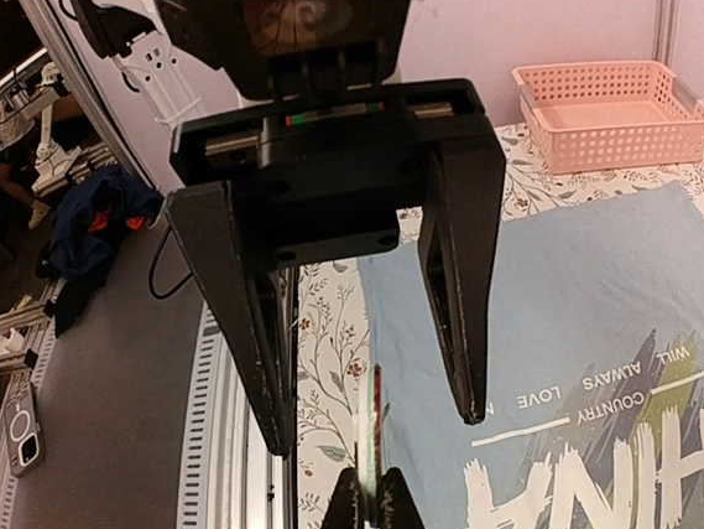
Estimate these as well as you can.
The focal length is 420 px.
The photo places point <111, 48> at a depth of fourteen inches.
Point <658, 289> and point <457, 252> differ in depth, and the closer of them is point <457, 252>.
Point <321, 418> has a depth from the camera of sixteen inches.
